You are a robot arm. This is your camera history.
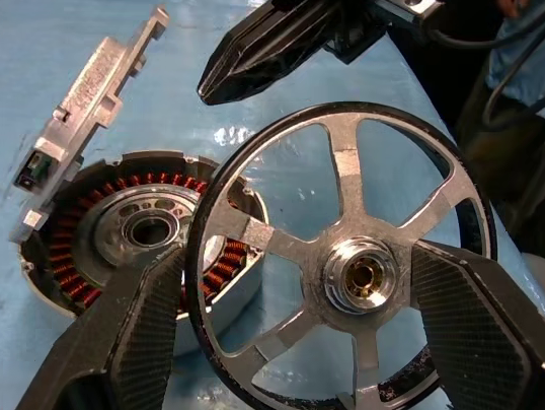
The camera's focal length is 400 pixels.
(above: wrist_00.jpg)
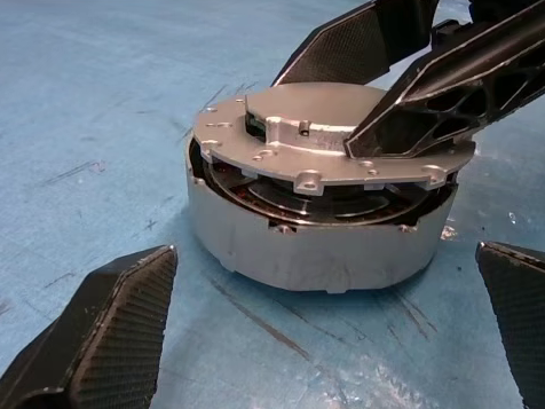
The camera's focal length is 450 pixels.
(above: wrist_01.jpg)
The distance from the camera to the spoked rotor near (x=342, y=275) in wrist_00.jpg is 96 millimeters.
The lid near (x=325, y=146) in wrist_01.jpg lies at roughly 127 millimeters from the camera.
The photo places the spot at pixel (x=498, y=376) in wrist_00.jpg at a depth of 67 millimeters.
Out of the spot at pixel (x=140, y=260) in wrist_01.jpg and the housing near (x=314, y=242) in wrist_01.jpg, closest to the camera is the spot at pixel (x=140, y=260) in wrist_01.jpg.
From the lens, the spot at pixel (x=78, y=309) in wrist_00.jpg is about 128 millimeters away.
